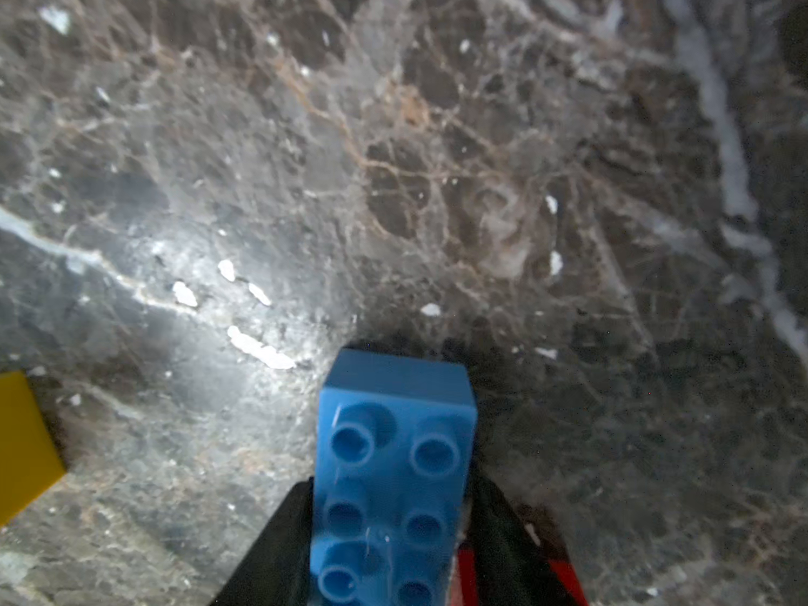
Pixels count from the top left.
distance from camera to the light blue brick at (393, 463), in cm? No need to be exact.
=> 8
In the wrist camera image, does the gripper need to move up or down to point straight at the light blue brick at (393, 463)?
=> up
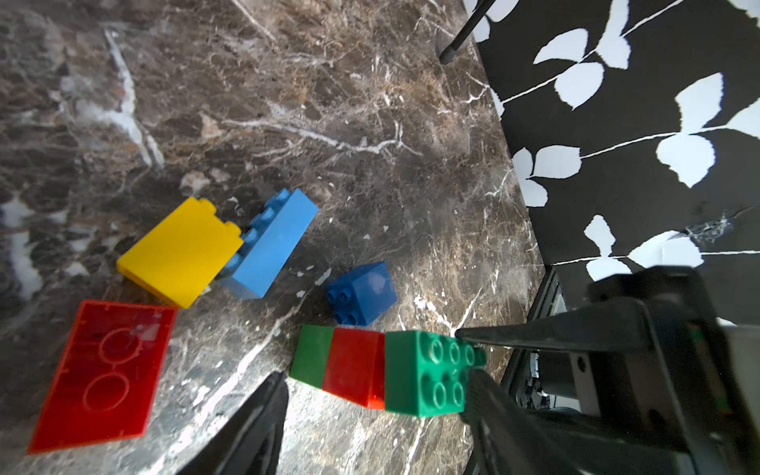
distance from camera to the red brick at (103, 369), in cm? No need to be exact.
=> 11
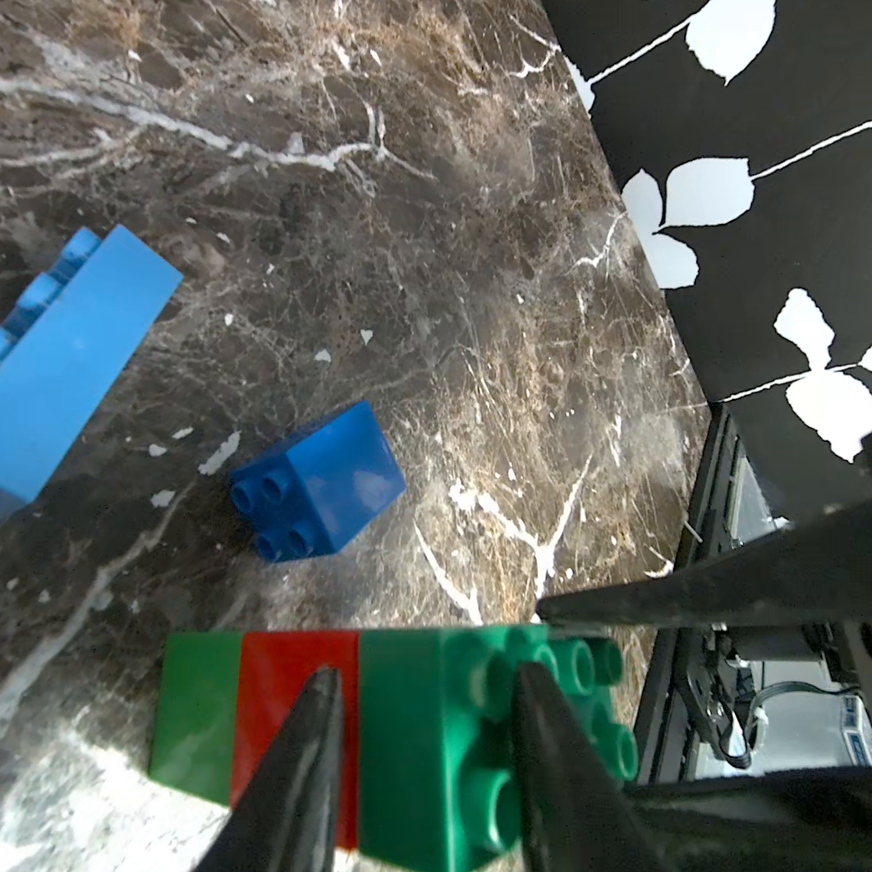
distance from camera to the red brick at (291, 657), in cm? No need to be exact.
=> 11
